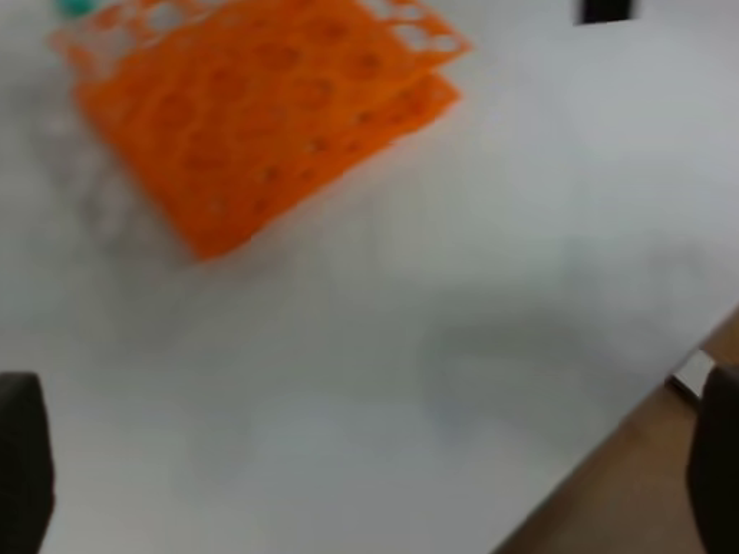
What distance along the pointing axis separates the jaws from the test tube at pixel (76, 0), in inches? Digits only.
16.5
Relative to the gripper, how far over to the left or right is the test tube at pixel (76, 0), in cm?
left by 16.1
